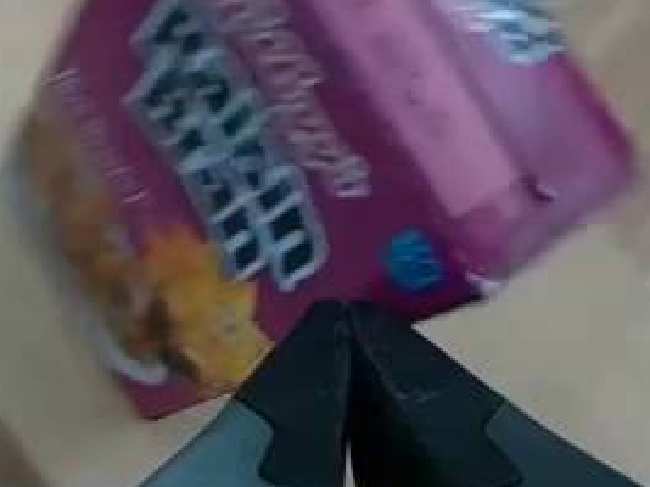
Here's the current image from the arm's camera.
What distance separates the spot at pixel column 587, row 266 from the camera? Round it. 28 centimetres
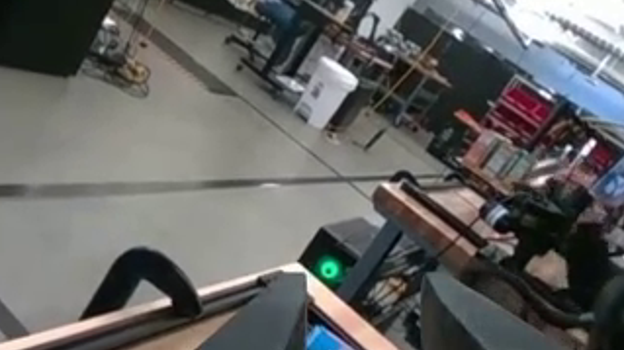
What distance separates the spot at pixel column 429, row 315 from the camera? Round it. 10 centimetres
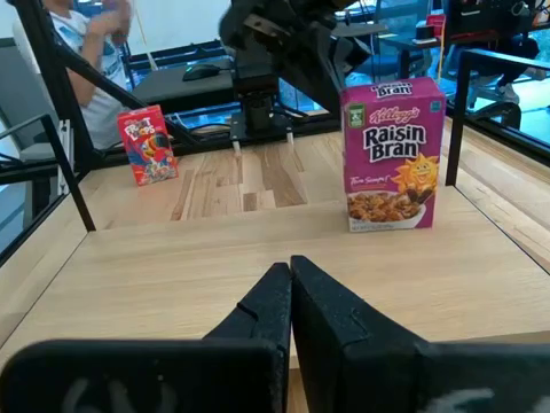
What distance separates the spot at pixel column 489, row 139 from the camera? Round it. 62 centimetres
